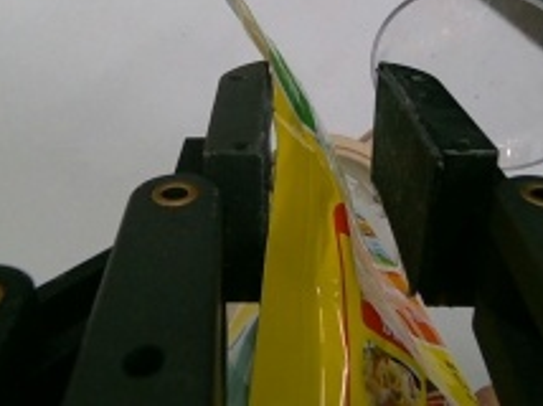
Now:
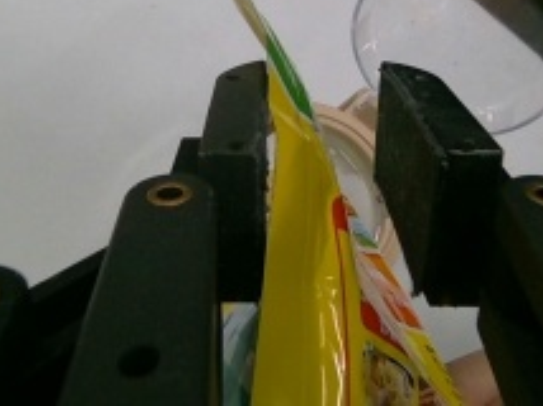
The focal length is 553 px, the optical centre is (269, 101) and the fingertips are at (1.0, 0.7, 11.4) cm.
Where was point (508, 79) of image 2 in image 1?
out of view
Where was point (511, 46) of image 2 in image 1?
out of view
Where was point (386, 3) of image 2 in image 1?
[411, 32]
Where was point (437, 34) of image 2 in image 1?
[466, 59]
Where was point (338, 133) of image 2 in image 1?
[357, 163]
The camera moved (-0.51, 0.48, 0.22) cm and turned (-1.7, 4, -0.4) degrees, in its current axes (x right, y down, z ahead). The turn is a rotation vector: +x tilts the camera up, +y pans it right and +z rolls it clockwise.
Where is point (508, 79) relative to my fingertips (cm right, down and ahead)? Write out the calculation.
Match in image 1: out of view, so can't triangulate
Depth ≈ 20.4 cm
Right of the camera = (x - centre x) * depth / focal length = (508 - 269) * 20.4 / 553 = 8.8 cm
Down from the camera = (y - centre y) * depth / focal length = (79 - 101) * 20.4 / 553 = -0.8 cm
Offset = (right, down, depth) - fingertips = (8.8, -0.8, 20.4) - (1.0, 0.7, 11.4) = (7.8, -1.5, 9.0) cm
Between the fingers? no
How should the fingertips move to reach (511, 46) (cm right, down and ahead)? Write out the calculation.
Match in image 1: out of view, so can't triangulate
Depth ≈ 19.8 cm
Right of the camera = (x - centre x) * depth / focal length = (511 - 269) * 19.8 / 553 = 8.7 cm
Down from the camera = (y - centre y) * depth / focal length = (46 - 101) * 19.8 / 553 = -2.0 cm
Offset = (right, down, depth) - fingertips = (8.7, -2.0, 19.8) - (1.0, 0.7, 11.4) = (7.7, -2.7, 8.4) cm
Between the fingers? no
